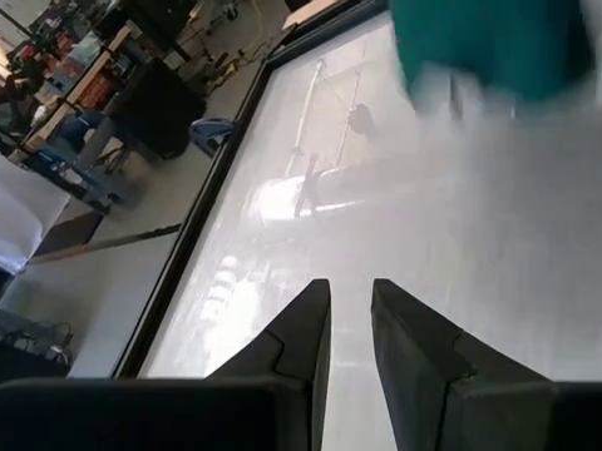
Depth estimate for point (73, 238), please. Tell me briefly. Relative to the camera, point (73, 238) sits at a depth of 3.98 meters.
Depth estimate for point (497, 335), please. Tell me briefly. Relative to the camera, point (497, 335) sits at a depth of 0.22 meters.
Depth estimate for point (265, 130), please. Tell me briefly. Relative to the camera, point (265, 130) sits at a depth of 0.55 meters.
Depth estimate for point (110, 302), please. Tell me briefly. Relative to the camera, point (110, 302) sits at a depth of 2.76 meters.
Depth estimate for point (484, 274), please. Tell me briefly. Relative to the camera, point (484, 274) sits at a depth of 0.24 meters.
